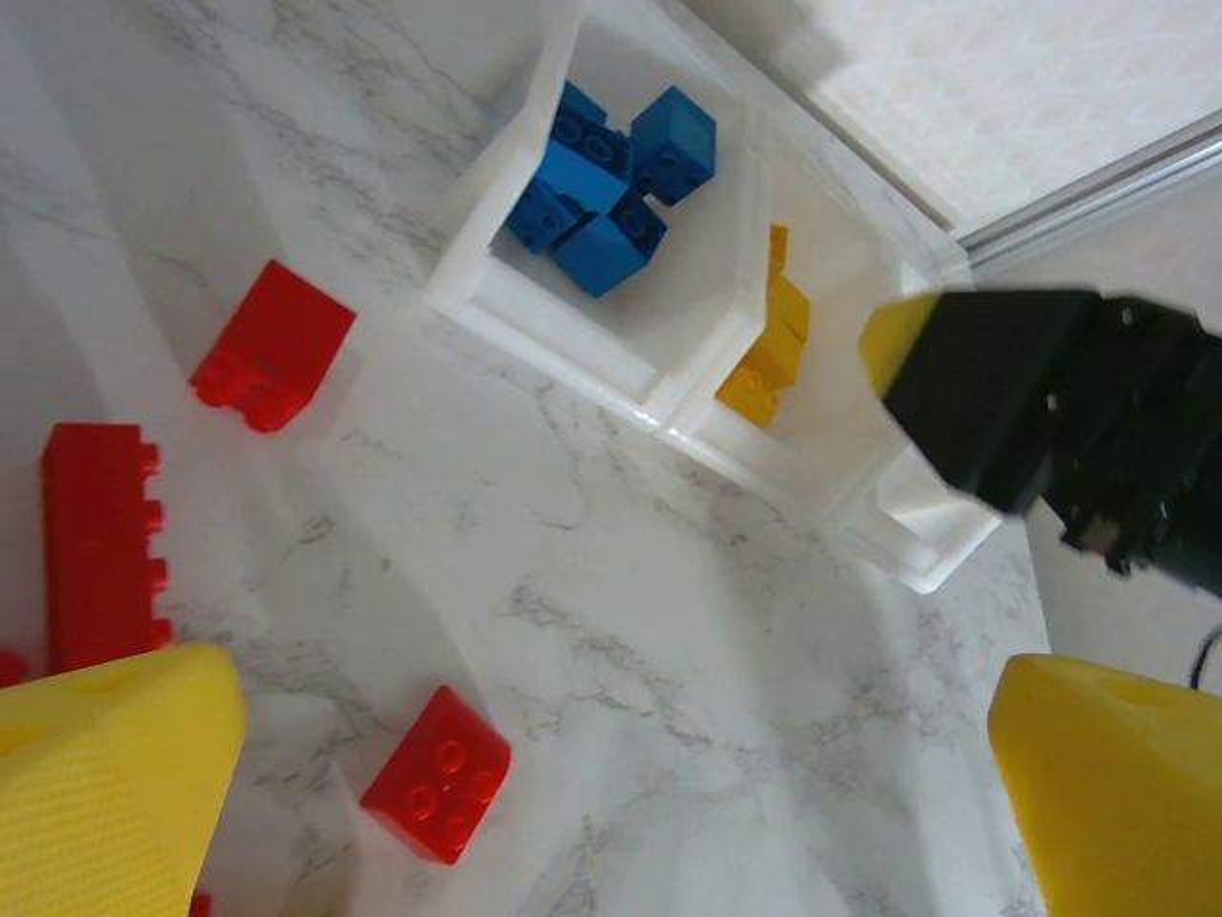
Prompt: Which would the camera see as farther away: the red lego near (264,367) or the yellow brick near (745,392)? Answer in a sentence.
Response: My answer is the yellow brick.

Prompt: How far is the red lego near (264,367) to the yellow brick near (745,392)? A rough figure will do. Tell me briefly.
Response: About 0.24 m.

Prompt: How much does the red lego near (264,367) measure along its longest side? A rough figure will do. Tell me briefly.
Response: close to 0.05 m

